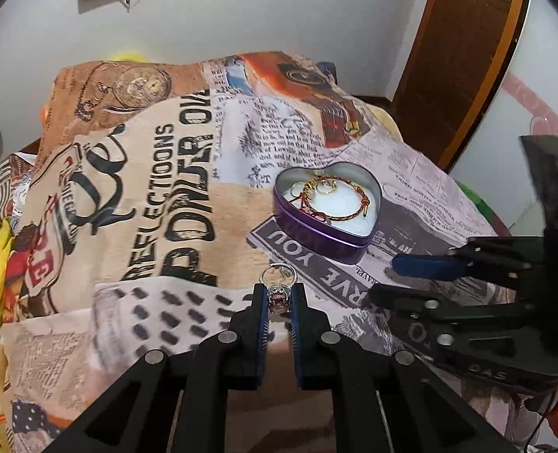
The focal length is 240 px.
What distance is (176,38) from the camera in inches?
33.82

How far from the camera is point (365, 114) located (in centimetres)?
39.6

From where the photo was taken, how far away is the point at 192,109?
10.33 inches

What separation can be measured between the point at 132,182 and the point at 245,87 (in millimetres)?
434

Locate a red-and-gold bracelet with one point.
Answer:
[344, 204]

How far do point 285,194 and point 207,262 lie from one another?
0.311 ft

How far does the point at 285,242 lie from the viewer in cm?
20.5

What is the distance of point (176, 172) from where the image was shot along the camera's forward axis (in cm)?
22.7

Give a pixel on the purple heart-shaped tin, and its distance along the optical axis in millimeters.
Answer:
(319,247), 194 millimeters

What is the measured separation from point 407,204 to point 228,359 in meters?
0.24

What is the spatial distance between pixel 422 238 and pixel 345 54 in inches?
68.65

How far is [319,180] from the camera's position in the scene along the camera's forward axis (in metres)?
0.23

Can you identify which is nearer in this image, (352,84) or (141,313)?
(141,313)

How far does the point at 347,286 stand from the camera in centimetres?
17.8

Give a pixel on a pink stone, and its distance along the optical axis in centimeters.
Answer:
[279,296], 13.0 centimeters

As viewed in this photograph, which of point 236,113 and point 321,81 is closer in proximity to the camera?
point 236,113

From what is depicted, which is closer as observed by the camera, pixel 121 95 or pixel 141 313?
pixel 141 313

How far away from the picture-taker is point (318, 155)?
0.963 feet

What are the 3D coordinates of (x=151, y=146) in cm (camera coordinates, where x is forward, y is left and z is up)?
(23.3, 14.4, 9.1)

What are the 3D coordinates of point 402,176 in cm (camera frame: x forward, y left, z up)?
(27.3, -15.7, 6.4)
